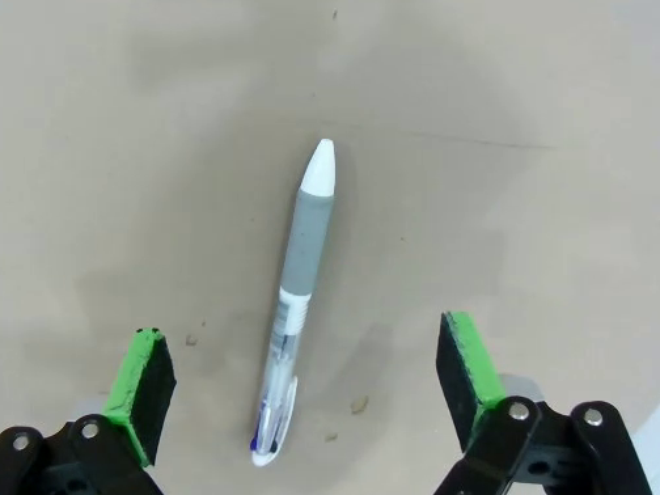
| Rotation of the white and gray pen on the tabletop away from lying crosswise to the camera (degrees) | 78 |
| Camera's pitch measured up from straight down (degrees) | 30 |
